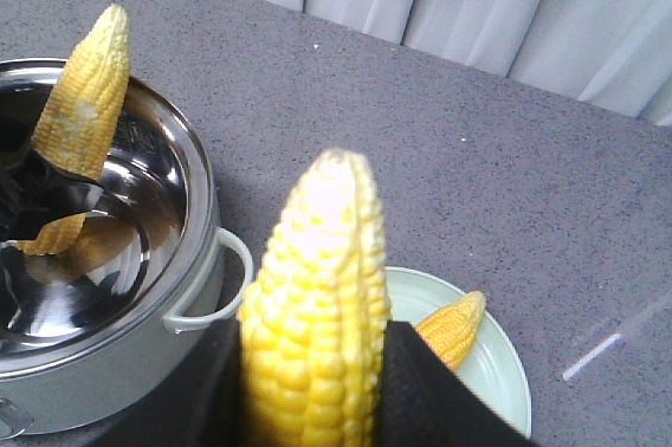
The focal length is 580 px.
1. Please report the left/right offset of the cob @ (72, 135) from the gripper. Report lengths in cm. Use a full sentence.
The sideways correction needed to align the end effector with the cob @ (72, 135) is 15.8 cm to the left.
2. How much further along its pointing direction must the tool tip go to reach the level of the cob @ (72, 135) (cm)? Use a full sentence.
The forward offset of the cob @ (72, 135) from the gripper's fingertips along the gripper's pointing direction is 29.1 cm.
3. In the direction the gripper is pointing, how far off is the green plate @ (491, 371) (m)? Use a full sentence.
Only counting the approach direction, the green plate @ (491, 371) is forward of the fingertip plane by 0.269 m.
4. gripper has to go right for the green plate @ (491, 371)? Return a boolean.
true
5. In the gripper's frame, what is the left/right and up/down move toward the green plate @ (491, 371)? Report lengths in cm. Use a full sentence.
The gripper should go 13.8 cm to the right and 19.6 cm down.
